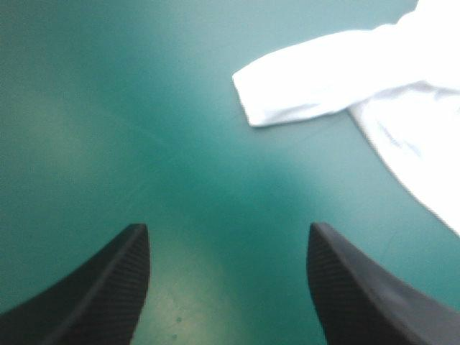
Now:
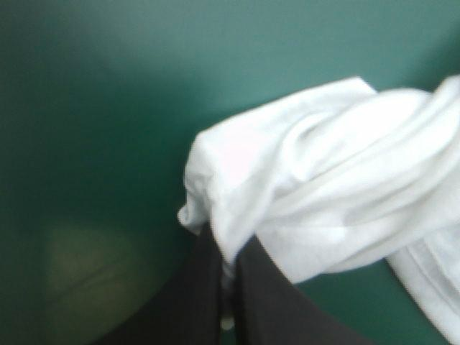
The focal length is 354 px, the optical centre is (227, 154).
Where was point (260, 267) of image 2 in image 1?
on the gripper
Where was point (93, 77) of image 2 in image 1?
[223, 42]
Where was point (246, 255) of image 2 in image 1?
on the gripper
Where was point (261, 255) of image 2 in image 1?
on the gripper
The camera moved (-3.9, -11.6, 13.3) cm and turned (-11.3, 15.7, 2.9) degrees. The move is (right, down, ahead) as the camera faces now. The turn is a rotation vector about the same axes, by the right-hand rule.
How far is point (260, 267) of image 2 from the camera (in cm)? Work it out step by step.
Match in image 1: it moves with the camera, so can't triangulate
Estimated depth ≈ 8.7 cm
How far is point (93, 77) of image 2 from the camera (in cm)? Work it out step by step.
Match in image 1: (223, 42)
Lens distortion: small
Without the rotation = (223, 42) rotated by (11.3, -15.7, -2.9) degrees = (109, -46)
Disparity in y = -46 − 77 = -123 px
Pixels from centre = -46 − 154 = -200 px
Depth = (focal length × move down − pixels from centre × move ahead) ÷ disparity = (354 × (-11.6) − (-200) × 13.3) ÷ (-123) = (-4106.4 − (-2660)) ÷ (-123) = -1446.4 ÷ (-123) = 11.8 cm
